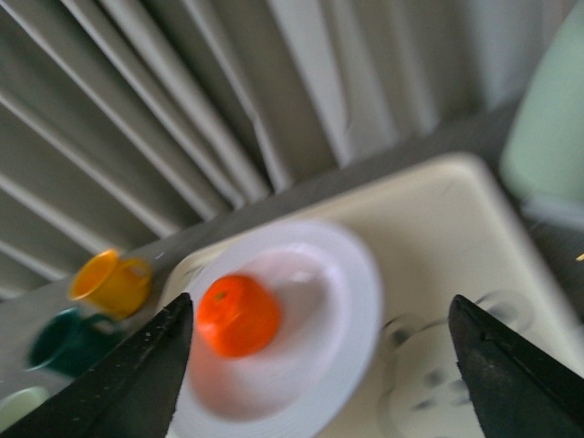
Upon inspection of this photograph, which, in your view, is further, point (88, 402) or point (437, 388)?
point (437, 388)

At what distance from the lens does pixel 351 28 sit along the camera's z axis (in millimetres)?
341

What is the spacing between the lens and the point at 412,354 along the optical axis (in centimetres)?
25.6

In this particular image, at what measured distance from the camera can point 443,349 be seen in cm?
24.7

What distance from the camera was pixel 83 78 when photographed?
0.38 m

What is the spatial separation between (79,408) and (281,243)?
0.33m

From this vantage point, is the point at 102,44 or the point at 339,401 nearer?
the point at 339,401

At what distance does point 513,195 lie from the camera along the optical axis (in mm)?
296

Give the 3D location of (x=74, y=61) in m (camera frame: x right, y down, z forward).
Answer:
(-0.226, -0.168, 0.373)

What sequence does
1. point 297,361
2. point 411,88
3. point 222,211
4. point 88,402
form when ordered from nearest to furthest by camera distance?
point 88,402 < point 297,361 < point 411,88 < point 222,211

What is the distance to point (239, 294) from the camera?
0.30 m

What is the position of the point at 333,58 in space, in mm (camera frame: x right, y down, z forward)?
(41, -162, 357)

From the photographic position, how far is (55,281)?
2.224 ft

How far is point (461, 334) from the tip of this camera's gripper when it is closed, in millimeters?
37

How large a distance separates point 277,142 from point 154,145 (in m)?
0.15

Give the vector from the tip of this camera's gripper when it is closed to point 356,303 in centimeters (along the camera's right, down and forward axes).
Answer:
(4.5, 4.4, 20.1)

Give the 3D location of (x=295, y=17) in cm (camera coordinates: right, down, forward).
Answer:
(0.3, -18.9, 33.1)

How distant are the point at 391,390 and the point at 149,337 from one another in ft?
0.71

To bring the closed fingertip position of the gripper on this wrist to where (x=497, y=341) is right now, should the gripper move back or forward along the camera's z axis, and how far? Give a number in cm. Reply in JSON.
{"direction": "back", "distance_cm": 2.1}

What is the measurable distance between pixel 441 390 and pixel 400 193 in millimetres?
190

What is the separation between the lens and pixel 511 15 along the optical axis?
1.115 feet

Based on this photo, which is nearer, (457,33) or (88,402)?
(88,402)

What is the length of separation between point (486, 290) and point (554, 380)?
0.21m

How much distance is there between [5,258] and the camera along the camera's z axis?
25.58 inches

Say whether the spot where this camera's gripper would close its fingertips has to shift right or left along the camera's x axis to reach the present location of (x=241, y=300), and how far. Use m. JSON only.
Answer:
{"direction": "left", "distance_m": 0.050}

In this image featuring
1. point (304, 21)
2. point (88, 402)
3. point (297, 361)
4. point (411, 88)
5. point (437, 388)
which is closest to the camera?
point (88, 402)

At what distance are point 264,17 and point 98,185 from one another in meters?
0.34
